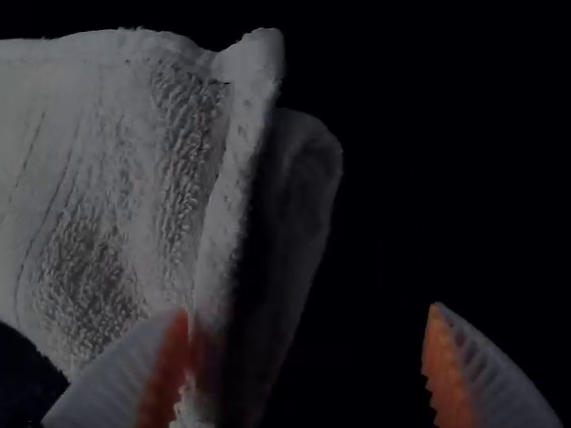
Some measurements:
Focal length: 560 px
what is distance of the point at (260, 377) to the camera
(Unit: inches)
5.4 in.
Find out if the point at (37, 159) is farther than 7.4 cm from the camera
Yes.
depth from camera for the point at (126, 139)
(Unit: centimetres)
15.0 cm.
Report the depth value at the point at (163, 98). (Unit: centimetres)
14.3 cm.
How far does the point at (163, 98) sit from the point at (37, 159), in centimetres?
5.3 cm.
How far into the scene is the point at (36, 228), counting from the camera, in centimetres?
15.9 cm.
